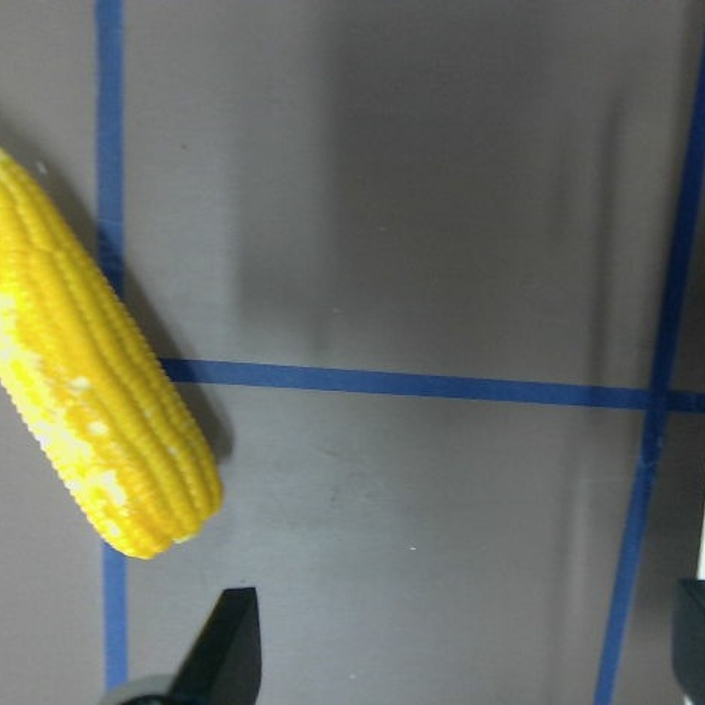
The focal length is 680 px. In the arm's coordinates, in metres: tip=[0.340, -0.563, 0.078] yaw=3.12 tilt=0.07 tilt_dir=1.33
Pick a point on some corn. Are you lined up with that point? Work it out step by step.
Corn: at (88, 388)
Spot straight below the gripper: (444, 436)
Gap right in the picture ≈ -0.129 m
Gap up in the picture ≈ 0.032 m
Picture right, in the arm's axes = (cos(yaw), sin(yaw)) = (cos(3.12), sin(3.12)) = (-1.000, 0.022)
Picture up, in the arm's axes = (-sin(yaw), cos(yaw)) = (-0.022, -1.000)
Move = gap right × picture right + gap up × picture up = -0.129 × (-1.000, 0.022) + 0.032 × (-0.022, -1.000) = (0.128, -0.035) m
Target = tip + move = (0.340, -0.563) + (0.128, -0.035) = (0.468, -0.598) m
Length of the move = √(0.128² + (-0.035)²) = 0.133 m
Lined up (within 0.02 m)? 0.133 ≥ 0.02, so no
